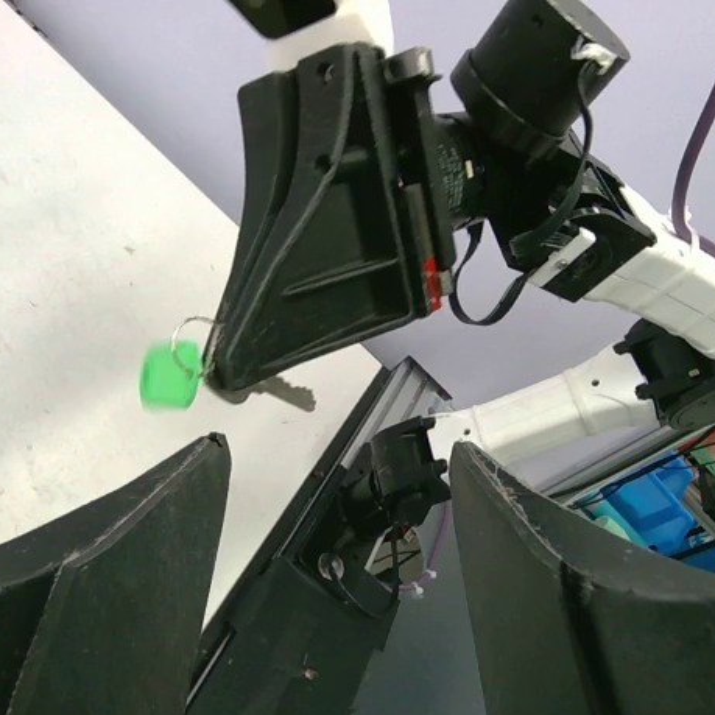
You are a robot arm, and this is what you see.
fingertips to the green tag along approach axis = 3 cm
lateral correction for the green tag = left
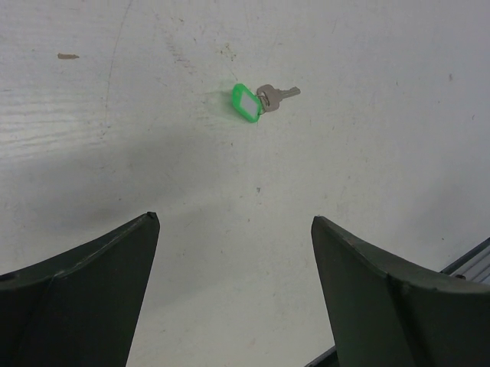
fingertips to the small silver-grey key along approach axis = 17 cm
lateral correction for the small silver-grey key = right
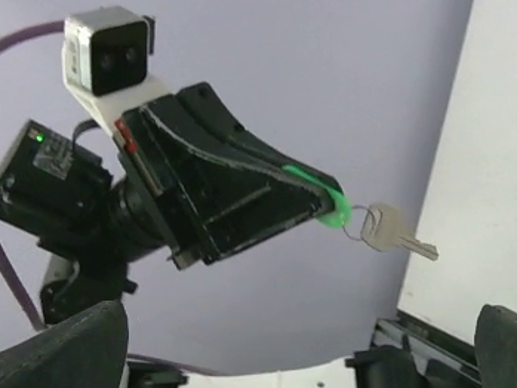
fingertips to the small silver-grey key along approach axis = 12 cm
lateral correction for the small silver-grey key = right
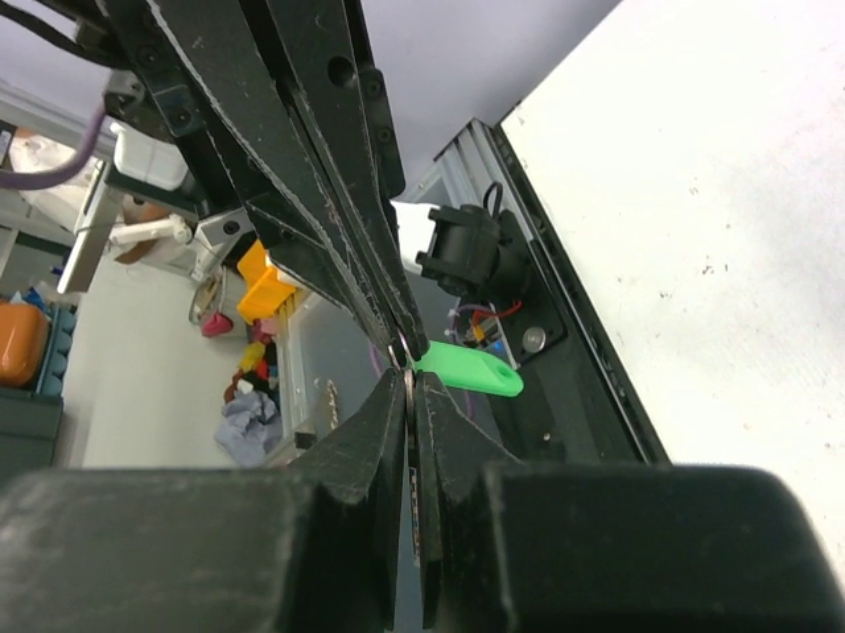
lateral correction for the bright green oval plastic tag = right
